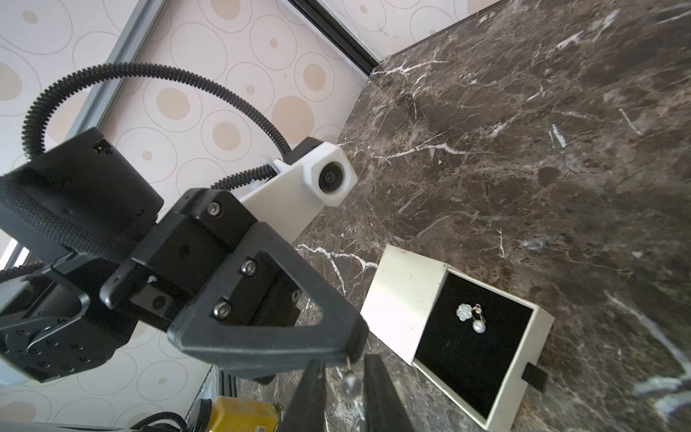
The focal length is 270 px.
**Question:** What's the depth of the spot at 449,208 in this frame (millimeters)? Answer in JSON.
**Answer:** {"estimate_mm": 287}

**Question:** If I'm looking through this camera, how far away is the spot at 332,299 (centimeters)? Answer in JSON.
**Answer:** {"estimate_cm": 11.3}

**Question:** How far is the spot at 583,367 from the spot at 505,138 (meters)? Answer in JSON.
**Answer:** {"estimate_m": 0.189}

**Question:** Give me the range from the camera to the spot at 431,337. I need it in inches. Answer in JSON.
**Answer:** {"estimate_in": 8.6}

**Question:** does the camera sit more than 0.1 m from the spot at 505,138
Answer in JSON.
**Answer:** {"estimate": true}

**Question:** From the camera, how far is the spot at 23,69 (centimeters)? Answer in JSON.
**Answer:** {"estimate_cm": 45.5}

